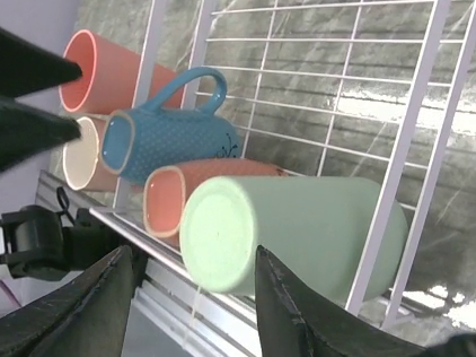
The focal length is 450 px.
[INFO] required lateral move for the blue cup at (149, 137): left
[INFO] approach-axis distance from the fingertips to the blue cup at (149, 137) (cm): 18
